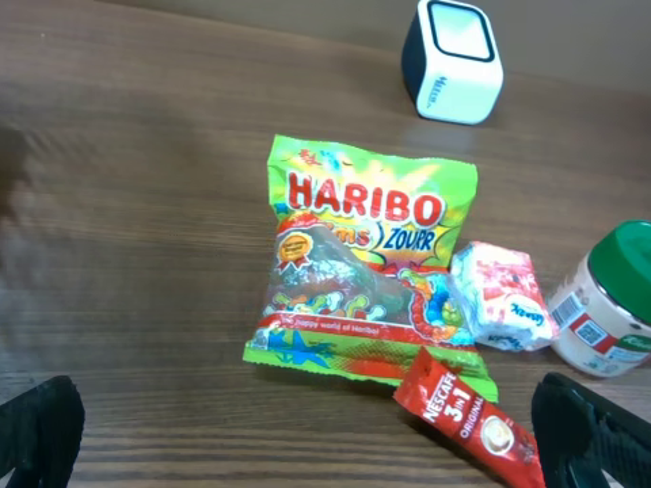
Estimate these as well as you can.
nearer of the surface at 195,313 and the surface at 68,31 = surface at 195,313
sensor-to-surface at 453,75 distance (meters) = 0.453
farthest of the surface at 624,302 and the surface at 383,171 = surface at 383,171
the surface at 315,252–the surface at 383,171 distance (meters) = 0.080
depth at the surface at 315,252 (meters) = 0.266
